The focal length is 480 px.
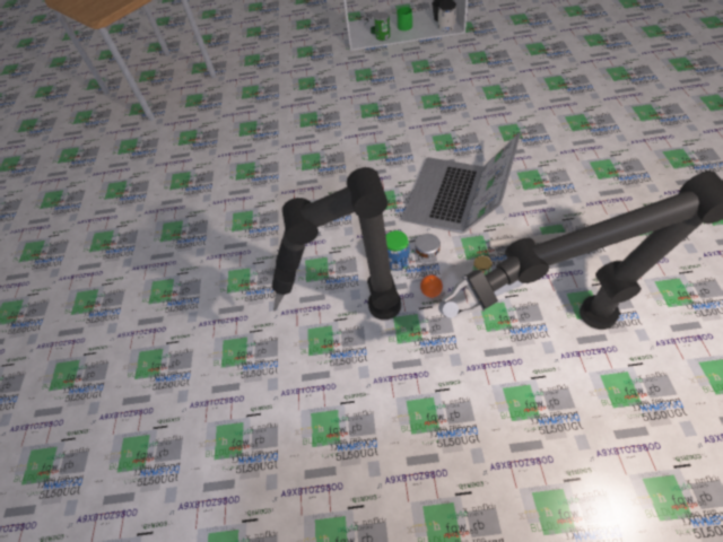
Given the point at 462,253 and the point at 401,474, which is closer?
the point at 401,474

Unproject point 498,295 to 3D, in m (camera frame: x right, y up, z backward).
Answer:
(0.429, -0.076, -1.499)

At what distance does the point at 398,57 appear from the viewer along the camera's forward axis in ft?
7.54

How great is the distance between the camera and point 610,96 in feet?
6.50

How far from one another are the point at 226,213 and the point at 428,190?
0.77 metres

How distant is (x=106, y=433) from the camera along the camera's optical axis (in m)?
1.38

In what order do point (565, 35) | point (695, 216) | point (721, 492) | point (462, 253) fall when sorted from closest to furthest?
point (695, 216)
point (721, 492)
point (462, 253)
point (565, 35)

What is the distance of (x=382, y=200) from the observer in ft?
3.50

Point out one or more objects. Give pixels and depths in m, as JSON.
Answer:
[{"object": "laptop", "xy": [459, 191], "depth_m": 1.749}, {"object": "jar", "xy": [398, 250], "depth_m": 1.500}, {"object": "can", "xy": [427, 245], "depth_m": 1.596}]

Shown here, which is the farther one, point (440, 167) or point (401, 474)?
point (440, 167)

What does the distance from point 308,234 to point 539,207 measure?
0.92 meters

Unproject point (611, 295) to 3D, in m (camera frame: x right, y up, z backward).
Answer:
(0.655, -0.064, -1.256)

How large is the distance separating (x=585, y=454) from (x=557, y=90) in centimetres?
150.1

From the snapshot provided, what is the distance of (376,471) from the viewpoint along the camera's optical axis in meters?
1.24

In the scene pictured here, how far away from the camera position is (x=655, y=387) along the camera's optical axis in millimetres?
1291

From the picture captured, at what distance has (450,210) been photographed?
1.70 m

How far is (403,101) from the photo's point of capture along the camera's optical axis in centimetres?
210.2

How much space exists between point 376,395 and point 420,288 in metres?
0.36
